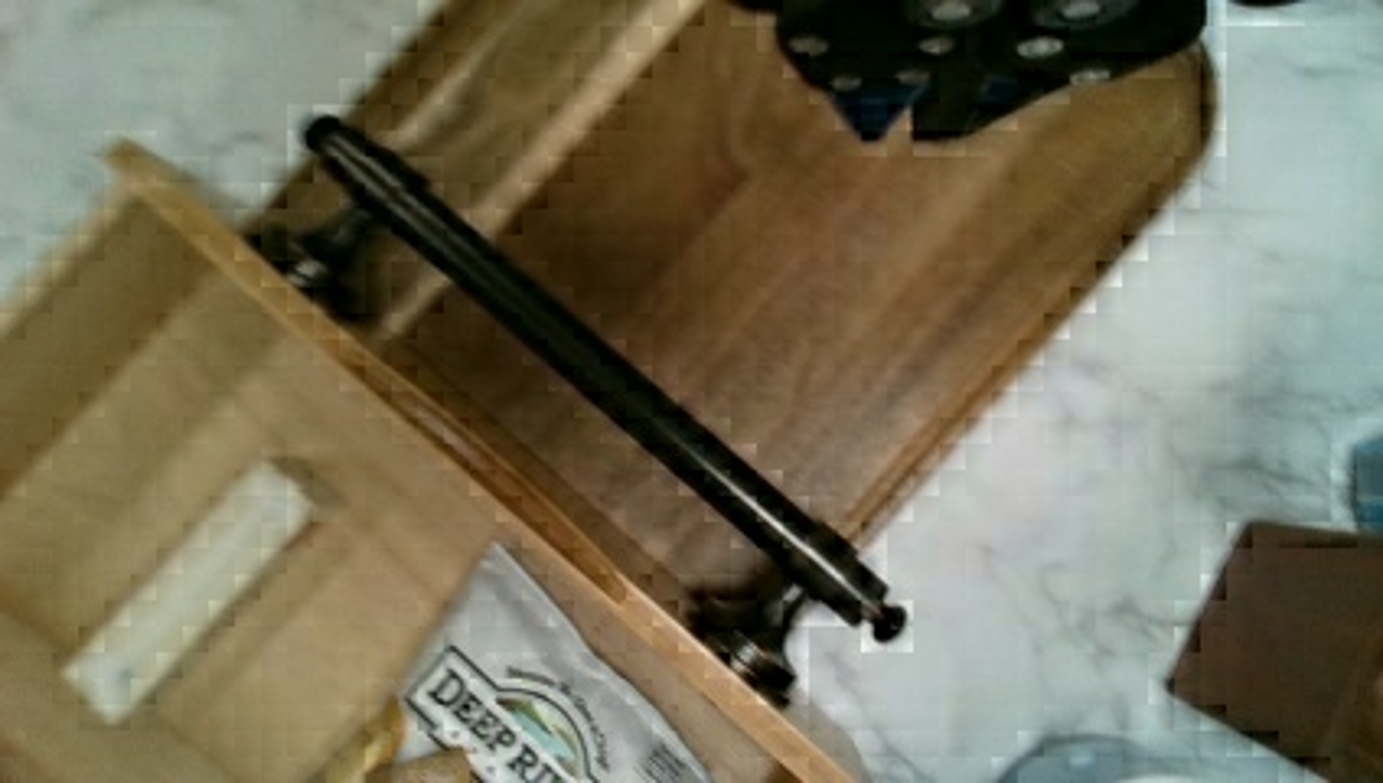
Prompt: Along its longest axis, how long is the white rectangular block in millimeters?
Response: It comes to about 118 mm.

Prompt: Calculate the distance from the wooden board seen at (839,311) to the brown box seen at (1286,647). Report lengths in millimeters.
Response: About 218 mm.

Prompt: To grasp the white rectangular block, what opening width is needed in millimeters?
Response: Looks like 29 mm.

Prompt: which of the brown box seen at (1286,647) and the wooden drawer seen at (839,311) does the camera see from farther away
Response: The wooden drawer.

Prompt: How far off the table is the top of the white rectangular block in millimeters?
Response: It reaches 62 mm.

